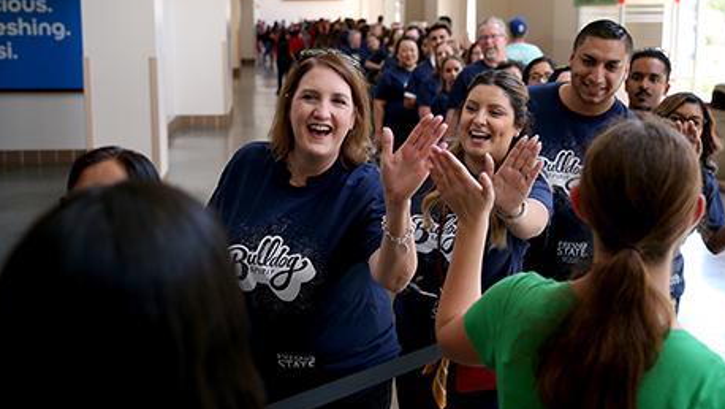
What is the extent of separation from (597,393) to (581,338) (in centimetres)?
9

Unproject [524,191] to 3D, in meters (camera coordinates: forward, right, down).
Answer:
(2.04, 0.41, -0.03)

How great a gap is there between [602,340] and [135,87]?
299 inches

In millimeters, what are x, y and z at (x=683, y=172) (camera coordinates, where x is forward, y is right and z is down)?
(1277, 506, -51)

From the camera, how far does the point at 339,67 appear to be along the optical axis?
231 centimetres

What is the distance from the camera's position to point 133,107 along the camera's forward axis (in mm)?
8236

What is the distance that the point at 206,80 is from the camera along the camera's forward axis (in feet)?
47.1

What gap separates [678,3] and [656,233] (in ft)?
41.5

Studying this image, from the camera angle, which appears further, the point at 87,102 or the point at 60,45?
the point at 60,45

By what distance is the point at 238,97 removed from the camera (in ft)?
66.2

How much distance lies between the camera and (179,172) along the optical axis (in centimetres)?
1018

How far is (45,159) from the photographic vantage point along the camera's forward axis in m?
10.3

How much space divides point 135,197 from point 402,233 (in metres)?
1.16

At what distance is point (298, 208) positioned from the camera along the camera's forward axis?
7.17 ft

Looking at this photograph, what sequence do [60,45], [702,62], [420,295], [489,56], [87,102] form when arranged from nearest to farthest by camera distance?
[420,295]
[489,56]
[87,102]
[60,45]
[702,62]

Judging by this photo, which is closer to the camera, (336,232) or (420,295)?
(336,232)

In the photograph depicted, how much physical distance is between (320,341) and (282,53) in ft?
62.6

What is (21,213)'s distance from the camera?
766cm

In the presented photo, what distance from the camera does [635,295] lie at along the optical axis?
125 centimetres

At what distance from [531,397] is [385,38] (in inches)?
558

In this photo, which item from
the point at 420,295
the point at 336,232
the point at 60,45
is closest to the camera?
the point at 336,232

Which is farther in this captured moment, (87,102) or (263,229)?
(87,102)

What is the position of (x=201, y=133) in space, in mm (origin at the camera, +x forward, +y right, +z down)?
(13685, -2783, -1219)
